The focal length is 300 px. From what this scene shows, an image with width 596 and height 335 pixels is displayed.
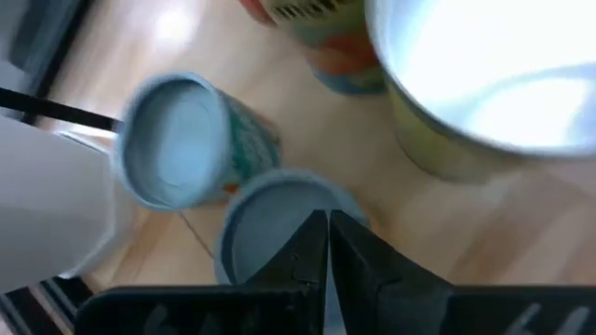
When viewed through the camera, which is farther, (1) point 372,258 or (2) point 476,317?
(1) point 372,258

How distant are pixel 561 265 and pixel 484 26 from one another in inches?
6.73

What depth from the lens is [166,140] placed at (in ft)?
0.51

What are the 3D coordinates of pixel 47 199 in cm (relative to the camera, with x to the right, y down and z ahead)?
(-16.3, 1.9, 19.2)

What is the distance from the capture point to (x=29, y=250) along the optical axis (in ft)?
0.63

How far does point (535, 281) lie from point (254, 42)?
0.864 ft

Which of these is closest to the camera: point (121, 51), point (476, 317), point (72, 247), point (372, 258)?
point (476, 317)

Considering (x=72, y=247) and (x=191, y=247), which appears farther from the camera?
(x=191, y=247)

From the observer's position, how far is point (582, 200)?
6.87 inches

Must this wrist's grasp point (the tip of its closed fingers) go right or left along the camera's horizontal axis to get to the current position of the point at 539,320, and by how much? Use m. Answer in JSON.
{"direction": "right", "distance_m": 0.019}

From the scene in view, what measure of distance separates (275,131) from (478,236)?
6.35 inches

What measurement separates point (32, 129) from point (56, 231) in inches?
3.04

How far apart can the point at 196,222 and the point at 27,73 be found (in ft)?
0.93

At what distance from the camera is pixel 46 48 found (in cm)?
33.0

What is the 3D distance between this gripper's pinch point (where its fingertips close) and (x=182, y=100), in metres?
0.10

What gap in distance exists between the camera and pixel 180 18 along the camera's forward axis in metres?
0.29

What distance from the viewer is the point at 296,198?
14.5cm

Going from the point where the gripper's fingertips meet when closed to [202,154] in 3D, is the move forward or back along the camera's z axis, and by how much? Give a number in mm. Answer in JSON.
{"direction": "forward", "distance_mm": 35}

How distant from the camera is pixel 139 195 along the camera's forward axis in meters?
0.15

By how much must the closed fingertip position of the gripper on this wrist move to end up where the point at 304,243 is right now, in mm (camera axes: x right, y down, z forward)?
(-9, -1, -33)

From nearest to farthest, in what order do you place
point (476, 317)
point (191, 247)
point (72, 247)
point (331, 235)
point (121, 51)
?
point (476, 317), point (331, 235), point (72, 247), point (191, 247), point (121, 51)

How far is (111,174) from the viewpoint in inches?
10.14

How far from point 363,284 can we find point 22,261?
9.07 inches

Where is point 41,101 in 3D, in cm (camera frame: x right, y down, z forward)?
(-14.8, -3.9, 17.0)

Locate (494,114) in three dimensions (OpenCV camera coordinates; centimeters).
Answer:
(4.9, -1.4, 7.5)

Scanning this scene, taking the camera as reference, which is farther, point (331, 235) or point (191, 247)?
point (191, 247)

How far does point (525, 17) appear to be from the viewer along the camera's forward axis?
75mm
